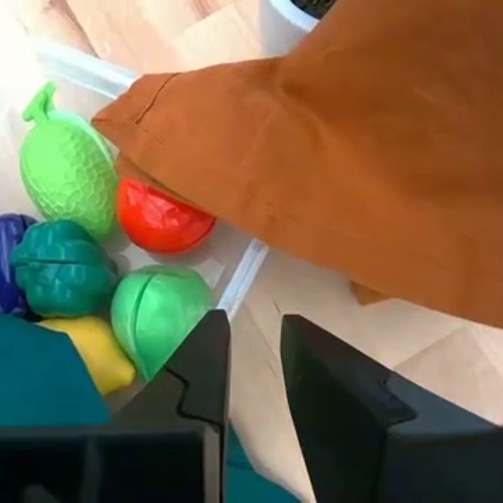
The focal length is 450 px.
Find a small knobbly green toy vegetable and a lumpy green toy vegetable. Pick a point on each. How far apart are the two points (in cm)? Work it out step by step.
Small knobbly green toy vegetable: at (67, 173), depth ≈ 23.8 cm
Lumpy green toy vegetable: at (64, 270), depth ≈ 21.8 cm
Gap across the image ≈ 5.0 cm
Depth gap = 23.8 - 21.8 = 2.0 cm
Total distance = √(gap across the image² + depth gap²) = √(5.0² + 2.0²) = 5.4 cm
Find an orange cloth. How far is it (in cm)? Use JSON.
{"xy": [428, 152], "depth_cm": 14.8}
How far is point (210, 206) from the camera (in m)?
0.19
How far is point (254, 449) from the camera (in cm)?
24.3
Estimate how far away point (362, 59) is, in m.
0.15
